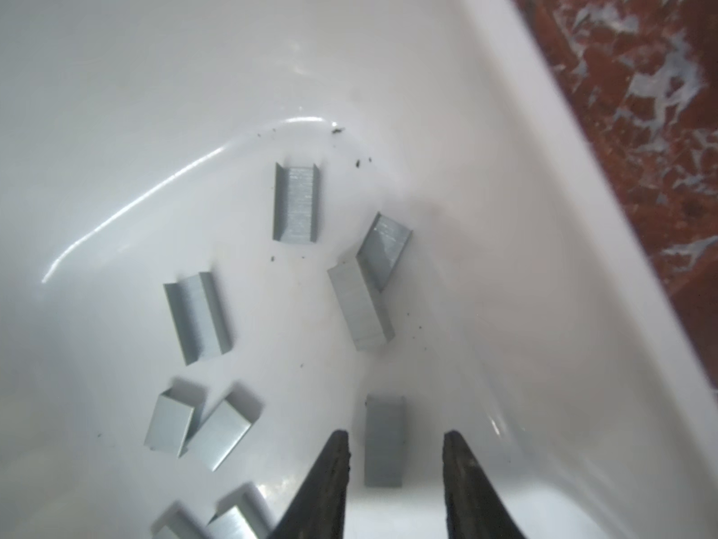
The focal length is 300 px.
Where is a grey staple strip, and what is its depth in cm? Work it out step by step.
Position in the image: (386, 408)
Edges: (384, 487), (386, 396)
Size in the image = sqrt((386 - 384)**2 + (487 - 396)**2) = 91 px
Real size ~ 3.0 cm
Depth = focal length * real size / size in the image = 300 * 3.0 / 91 = 9.9 cm
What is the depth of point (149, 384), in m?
0.105
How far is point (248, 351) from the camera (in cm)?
10.4
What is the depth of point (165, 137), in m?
0.088
